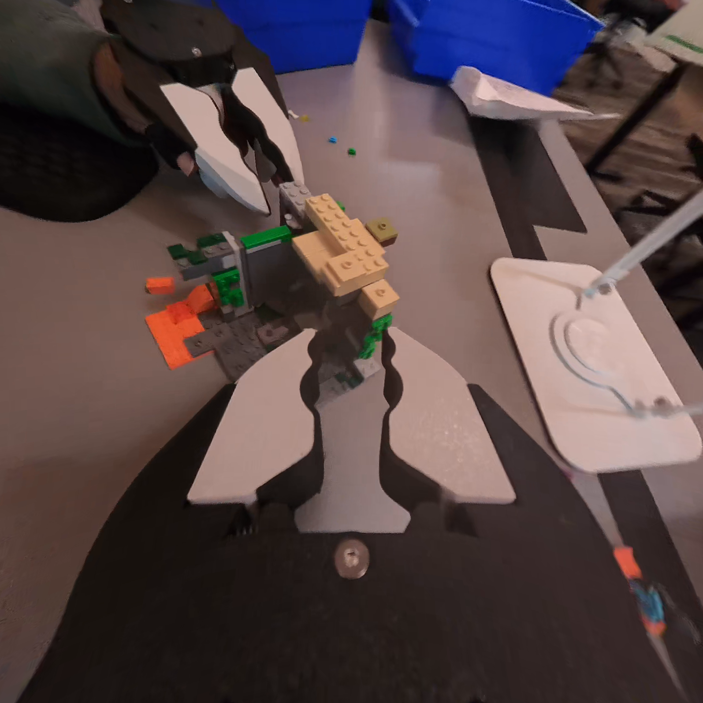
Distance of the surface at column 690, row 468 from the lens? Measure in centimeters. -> Roughly 26.5cm.
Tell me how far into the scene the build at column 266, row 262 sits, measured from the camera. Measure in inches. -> The depth is 7.9in.
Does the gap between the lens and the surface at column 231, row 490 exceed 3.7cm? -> yes
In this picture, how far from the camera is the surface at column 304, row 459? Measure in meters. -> That's 0.070m.
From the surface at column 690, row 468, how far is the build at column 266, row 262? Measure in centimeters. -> Around 40.4cm.
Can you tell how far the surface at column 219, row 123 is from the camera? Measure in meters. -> 0.197m, roughly.
